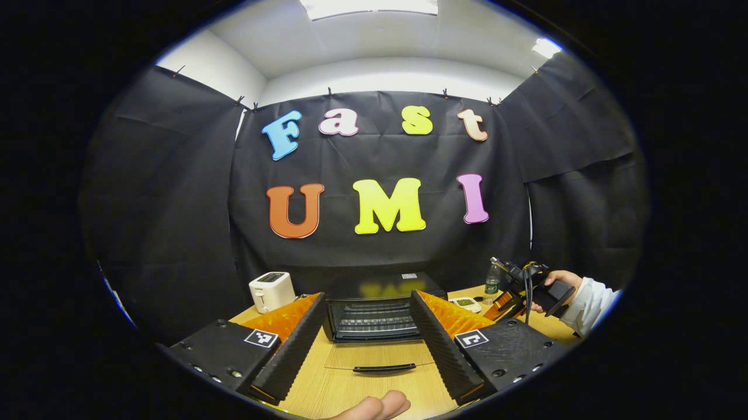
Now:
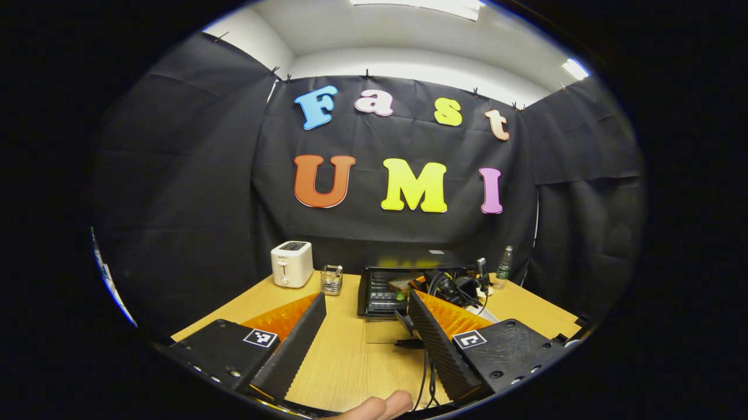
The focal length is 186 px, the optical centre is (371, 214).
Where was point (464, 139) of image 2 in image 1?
[438, 147]
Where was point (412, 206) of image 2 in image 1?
[388, 228]
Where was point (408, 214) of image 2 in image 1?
[384, 236]
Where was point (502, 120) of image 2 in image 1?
[478, 119]
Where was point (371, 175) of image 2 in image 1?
[342, 200]
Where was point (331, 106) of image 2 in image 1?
[296, 132]
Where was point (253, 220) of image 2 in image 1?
[238, 253]
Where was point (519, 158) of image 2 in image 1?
[502, 157]
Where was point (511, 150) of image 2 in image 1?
[491, 150]
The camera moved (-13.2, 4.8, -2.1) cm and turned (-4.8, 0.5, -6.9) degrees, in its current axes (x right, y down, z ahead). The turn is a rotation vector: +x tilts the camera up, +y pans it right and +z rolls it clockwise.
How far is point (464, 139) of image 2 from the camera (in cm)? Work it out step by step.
Same point in image 1: (438, 147)
Lens distortion: too large to triangulate
Estimated depth ≈ 91.1 cm
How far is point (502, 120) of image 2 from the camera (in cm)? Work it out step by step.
Same point in image 1: (478, 119)
Lens distortion: too large to triangulate
Estimated depth ≈ 86.1 cm
